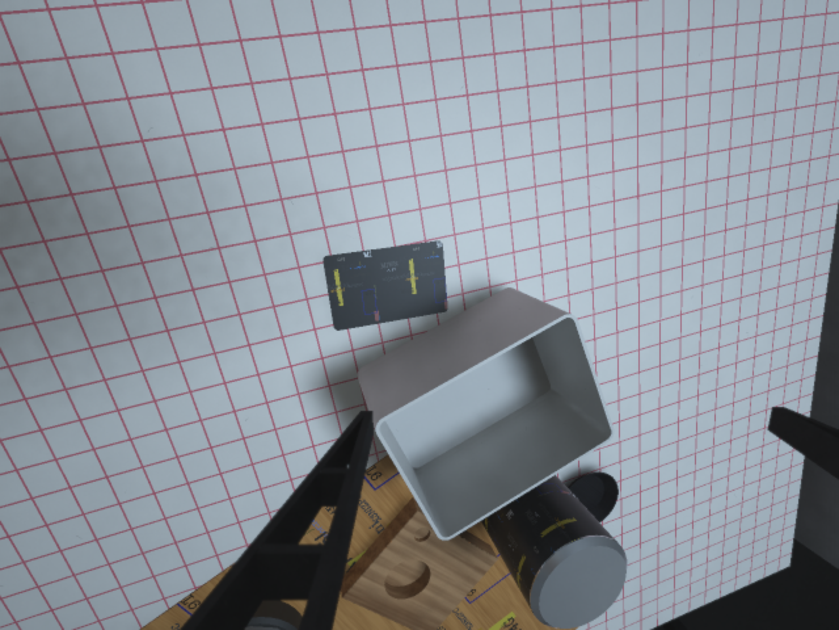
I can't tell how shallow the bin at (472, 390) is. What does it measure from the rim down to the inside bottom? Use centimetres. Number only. 7.7
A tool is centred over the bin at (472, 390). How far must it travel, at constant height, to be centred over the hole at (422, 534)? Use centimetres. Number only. 13.0
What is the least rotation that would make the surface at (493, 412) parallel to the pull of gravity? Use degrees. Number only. 90
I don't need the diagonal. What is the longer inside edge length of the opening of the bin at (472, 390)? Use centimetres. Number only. 13.5
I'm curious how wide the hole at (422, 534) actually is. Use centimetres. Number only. 1.4
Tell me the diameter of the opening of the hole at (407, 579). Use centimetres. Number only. 4.0
